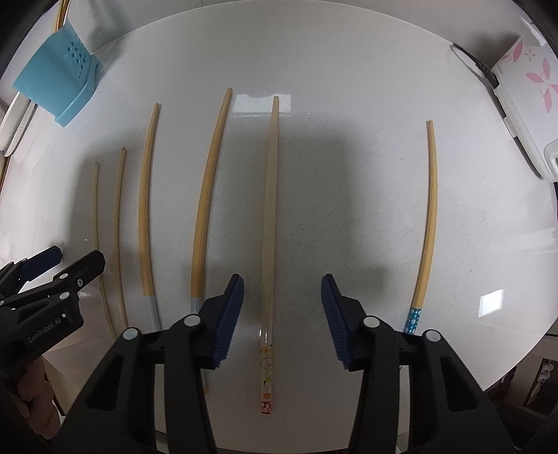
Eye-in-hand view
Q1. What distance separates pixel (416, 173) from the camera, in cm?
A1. Around 14.4 cm

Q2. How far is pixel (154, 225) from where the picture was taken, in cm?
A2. Around 13.4 cm

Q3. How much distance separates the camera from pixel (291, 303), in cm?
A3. Around 12.9 cm

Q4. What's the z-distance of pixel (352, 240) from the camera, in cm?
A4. Around 13.6 cm

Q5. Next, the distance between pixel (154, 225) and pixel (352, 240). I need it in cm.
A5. Around 13.8 cm

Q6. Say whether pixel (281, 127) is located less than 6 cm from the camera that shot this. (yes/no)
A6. No

